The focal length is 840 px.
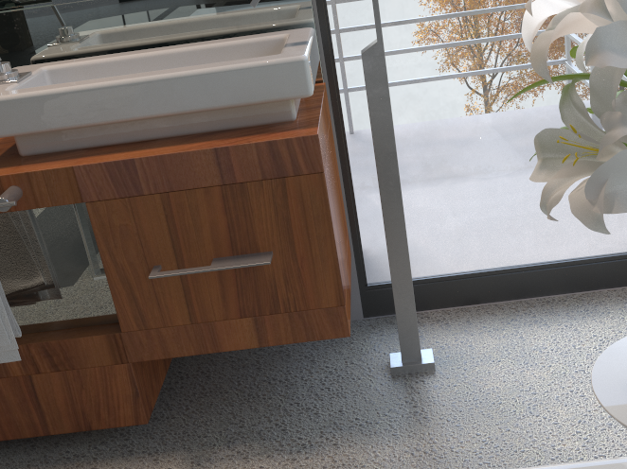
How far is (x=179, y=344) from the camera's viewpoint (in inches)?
75.8

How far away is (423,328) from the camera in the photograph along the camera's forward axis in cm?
232

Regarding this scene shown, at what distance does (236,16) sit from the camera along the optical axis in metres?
2.08

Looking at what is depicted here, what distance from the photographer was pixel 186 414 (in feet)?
6.97

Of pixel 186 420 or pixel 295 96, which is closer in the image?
pixel 295 96

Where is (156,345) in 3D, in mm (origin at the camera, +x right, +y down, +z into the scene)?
(-354, 252, 1929)

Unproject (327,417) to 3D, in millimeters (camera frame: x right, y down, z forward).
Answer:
(34, 439, 2014)

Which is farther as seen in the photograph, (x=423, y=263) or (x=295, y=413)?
(x=423, y=263)

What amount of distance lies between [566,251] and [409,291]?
5223mm

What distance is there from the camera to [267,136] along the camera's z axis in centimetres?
175

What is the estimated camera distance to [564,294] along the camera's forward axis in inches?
93.2

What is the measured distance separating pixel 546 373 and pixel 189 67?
1109 millimetres

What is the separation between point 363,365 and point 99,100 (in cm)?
95

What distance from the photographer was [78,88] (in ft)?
5.77

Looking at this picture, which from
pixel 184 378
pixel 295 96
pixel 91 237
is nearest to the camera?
pixel 295 96

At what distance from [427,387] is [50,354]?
89 centimetres

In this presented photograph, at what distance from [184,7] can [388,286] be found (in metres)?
0.94

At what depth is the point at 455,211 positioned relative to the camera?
274 inches

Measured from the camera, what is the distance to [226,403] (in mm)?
2142

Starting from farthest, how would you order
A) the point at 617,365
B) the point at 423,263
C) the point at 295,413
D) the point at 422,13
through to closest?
the point at 423,263, the point at 422,13, the point at 295,413, the point at 617,365

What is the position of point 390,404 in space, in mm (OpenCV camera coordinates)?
(187, 411, 2022)

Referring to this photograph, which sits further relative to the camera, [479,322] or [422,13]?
[422,13]

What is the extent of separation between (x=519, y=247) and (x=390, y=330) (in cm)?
466
